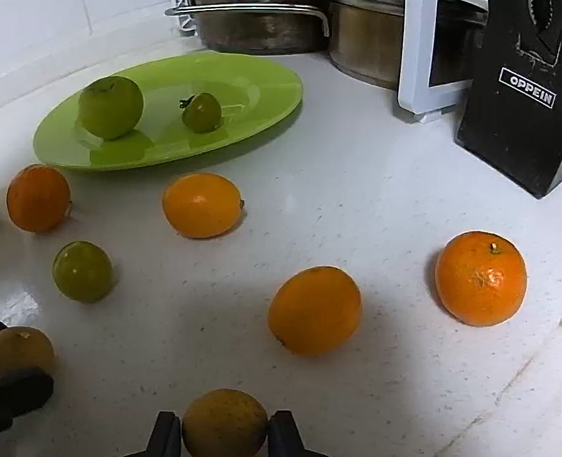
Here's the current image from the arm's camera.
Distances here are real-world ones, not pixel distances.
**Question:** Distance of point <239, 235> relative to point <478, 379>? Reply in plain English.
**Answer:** Roughly 5.2 inches in a straight line.

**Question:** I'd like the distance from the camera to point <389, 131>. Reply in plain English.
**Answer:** The camera is 11.1 inches from point <389, 131>.

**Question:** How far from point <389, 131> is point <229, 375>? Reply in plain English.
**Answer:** Straight line: 8.7 inches.

